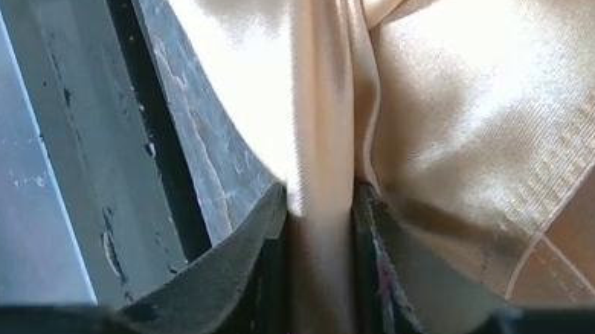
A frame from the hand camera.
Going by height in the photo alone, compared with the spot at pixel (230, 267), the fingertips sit higher.
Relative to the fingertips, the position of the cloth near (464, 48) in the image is higher.
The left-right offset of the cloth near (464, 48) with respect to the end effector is 1.1 inches to the right.
